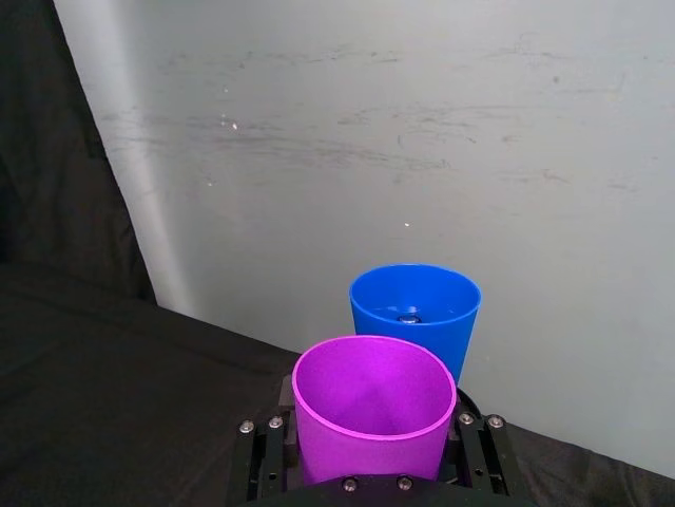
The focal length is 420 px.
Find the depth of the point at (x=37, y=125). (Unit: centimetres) 71.2
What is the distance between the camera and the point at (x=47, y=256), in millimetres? 773
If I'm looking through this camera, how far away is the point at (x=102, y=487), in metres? 0.309
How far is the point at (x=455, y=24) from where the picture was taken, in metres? 0.499
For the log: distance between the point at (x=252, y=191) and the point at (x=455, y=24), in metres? 0.435
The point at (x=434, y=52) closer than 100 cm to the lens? Yes.
